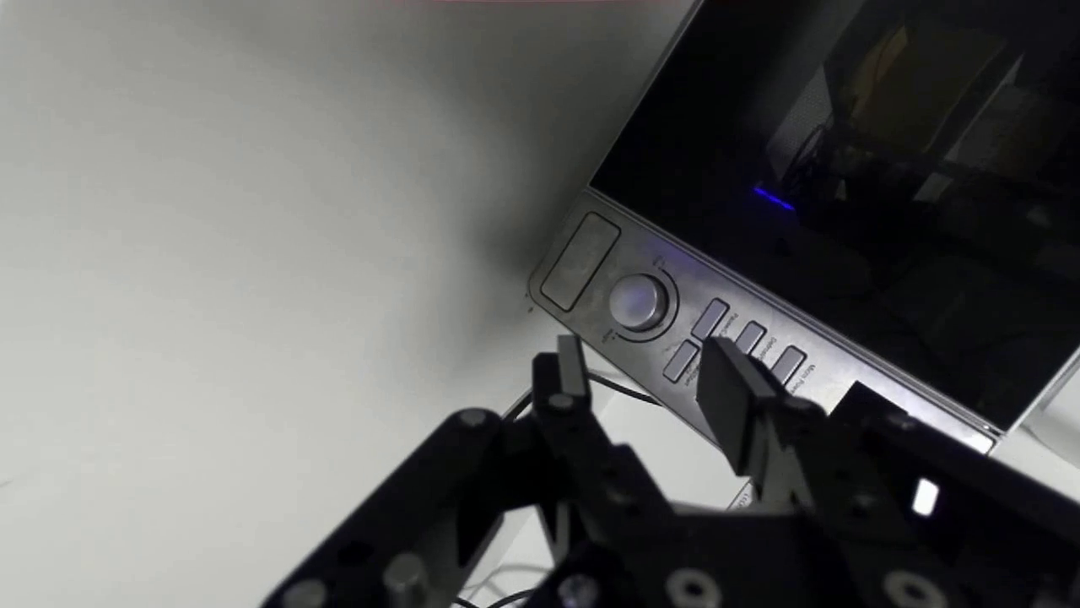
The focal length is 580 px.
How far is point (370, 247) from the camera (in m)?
0.28
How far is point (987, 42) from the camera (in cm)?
26.4
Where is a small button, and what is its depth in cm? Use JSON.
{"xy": [752, 334], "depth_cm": 29.2}
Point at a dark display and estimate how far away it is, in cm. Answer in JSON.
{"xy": [845, 146], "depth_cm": 28.7}
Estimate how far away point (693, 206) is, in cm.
31.9
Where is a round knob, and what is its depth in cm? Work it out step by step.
Location: (635, 301)
Edge pixels: (608, 303), (667, 303)
Apparent size = 667 - 608 = 59 px
Actual size ~ 3.2 cm
Distance from the camera = focal length * actual size / apparent size = 580 * 3.2 / 59 = 31.5 cm
